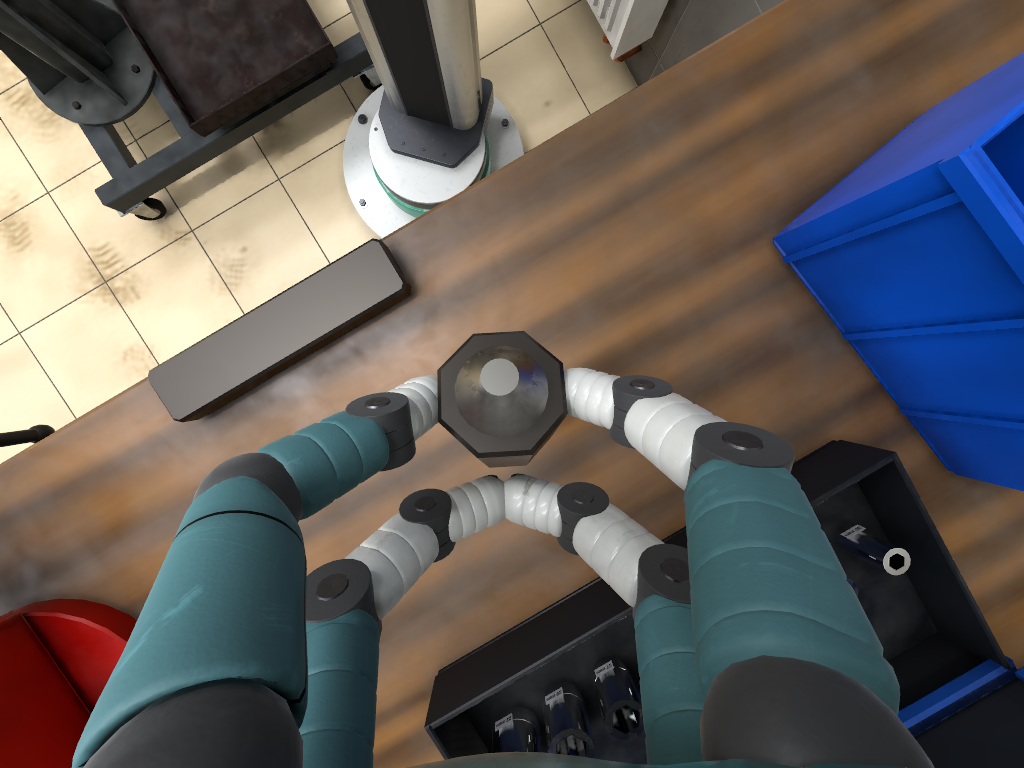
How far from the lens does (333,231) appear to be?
1072 millimetres

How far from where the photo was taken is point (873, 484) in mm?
268

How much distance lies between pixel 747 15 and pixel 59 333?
1.80m

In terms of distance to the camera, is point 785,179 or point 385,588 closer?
point 385,588

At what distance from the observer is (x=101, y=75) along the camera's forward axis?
2.885 ft

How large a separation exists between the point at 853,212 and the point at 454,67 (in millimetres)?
770

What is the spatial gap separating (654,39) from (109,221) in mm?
1497

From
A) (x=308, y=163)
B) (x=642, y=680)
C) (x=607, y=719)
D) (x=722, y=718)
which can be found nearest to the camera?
(x=722, y=718)

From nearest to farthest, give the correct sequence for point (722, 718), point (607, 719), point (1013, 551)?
point (722, 718), point (607, 719), point (1013, 551)

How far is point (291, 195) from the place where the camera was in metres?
1.06

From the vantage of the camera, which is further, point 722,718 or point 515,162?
point 515,162

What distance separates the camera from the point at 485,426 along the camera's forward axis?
4.31 inches

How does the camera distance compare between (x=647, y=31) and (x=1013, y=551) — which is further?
(x=647, y=31)

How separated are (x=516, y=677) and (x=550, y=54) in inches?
53.73

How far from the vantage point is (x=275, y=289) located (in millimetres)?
1076

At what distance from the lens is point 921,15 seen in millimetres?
272

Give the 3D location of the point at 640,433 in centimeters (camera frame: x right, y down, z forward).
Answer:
(3.2, 1.2, 9.7)

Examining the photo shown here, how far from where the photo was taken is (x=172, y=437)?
27.4 cm

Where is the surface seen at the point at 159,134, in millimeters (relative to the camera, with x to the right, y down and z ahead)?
(-954, -675, 1049)

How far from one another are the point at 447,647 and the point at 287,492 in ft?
0.90

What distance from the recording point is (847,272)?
9.56 inches

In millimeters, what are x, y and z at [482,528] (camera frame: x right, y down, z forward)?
(-10, 47, 126)

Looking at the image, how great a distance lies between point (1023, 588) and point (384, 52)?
1.09m
